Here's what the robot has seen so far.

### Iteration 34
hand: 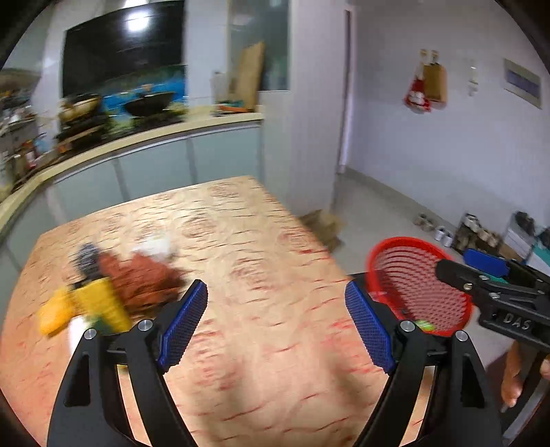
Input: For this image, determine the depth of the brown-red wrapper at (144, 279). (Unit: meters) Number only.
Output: 0.190
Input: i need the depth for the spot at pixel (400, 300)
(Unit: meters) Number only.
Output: 0.386

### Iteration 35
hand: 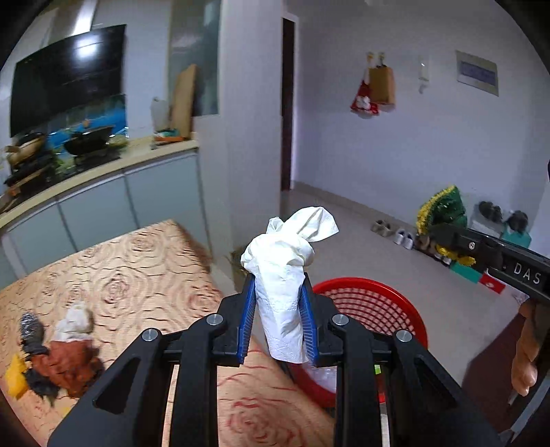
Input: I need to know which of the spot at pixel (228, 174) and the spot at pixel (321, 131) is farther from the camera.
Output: spot at pixel (321, 131)
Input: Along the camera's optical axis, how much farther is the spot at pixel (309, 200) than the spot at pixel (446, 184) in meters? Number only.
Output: 0.939
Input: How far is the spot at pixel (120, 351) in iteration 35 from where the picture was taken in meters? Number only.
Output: 0.181

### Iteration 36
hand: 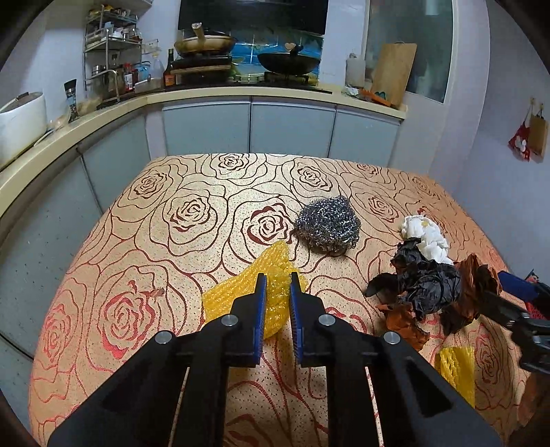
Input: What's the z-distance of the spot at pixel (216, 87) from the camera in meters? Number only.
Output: 0.661
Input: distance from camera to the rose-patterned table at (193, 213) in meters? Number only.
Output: 0.239
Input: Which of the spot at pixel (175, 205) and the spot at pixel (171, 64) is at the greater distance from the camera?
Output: spot at pixel (171, 64)
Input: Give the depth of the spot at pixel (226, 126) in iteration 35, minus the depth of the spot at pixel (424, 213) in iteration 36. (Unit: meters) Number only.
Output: 0.454
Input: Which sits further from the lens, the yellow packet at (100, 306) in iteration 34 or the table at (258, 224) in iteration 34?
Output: table
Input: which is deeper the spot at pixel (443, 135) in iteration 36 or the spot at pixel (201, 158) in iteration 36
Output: spot at pixel (443, 135) in iteration 36
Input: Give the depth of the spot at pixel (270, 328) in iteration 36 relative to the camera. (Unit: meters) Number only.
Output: 0.117
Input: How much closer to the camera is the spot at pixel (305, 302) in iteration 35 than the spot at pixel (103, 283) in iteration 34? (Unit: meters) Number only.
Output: 0.065
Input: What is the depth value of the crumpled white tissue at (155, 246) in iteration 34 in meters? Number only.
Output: 0.265
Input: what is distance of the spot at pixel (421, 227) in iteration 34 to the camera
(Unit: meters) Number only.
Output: 1.499
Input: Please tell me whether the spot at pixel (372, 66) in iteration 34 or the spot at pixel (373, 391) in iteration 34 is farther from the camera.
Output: spot at pixel (372, 66) in iteration 34
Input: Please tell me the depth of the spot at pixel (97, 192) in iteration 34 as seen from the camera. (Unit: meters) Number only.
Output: 0.715
